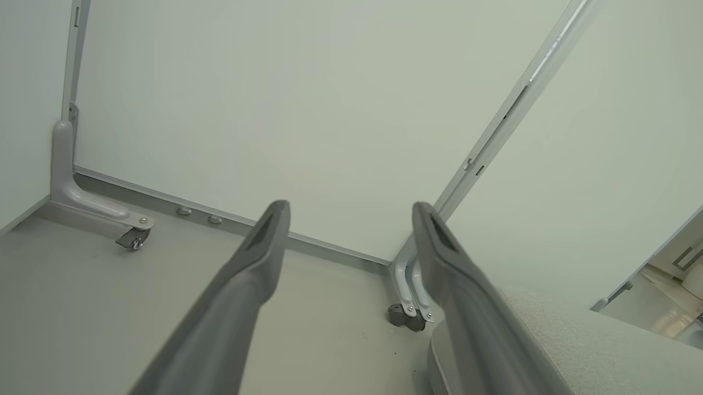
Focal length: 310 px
farther of pixel column 519, row 85 and the grey upholstered seat at pixel column 604, row 367: pixel column 519, row 85
estimated depth of pixel column 207, row 155: 74.3 centimetres
estimated 3D distance, pixel column 258, row 167 to the grey upholstered seat at pixel column 604, row 367: 81.4 centimetres
3D dist pixel column 267, row 149 to pixel column 327, row 256: 41.8 centimetres
